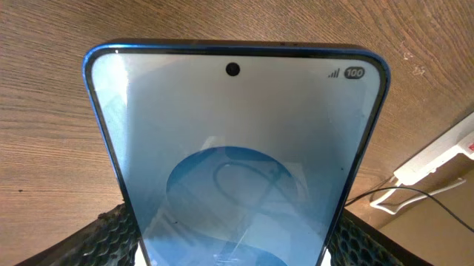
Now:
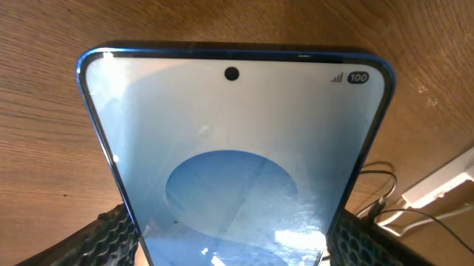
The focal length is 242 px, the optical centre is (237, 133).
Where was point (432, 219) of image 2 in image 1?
[425, 196]
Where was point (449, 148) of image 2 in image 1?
[439, 121]
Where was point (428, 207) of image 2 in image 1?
[420, 183]
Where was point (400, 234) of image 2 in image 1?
[394, 212]
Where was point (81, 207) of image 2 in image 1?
[44, 203]
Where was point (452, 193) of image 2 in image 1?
[444, 167]
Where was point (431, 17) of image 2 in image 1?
out of view
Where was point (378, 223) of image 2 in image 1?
[372, 202]
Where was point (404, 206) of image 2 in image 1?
[396, 184]
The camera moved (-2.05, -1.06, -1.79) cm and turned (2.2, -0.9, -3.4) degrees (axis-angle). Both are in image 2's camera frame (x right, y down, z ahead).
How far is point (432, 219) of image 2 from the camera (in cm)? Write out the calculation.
In image 1: (425, 196)
Lens distortion: small
With the camera's turn undone = (425, 196) rotated by (-2.2, 0.9, 3.4) degrees = (429, 218)
Shift in x = 429 - 432 = -3 px, too small to triangulate
Estimated depth: about 68.4 cm
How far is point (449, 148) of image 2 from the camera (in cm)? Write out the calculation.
In image 1: (439, 121)
Lens distortion: small
With the camera's turn undone = (439, 121) rotated by (-2.2, 0.9, 3.4) degrees = (446, 142)
Shift in y = 142 - 148 = -6 px, too small to triangulate
Estimated depth: about 37.8 cm
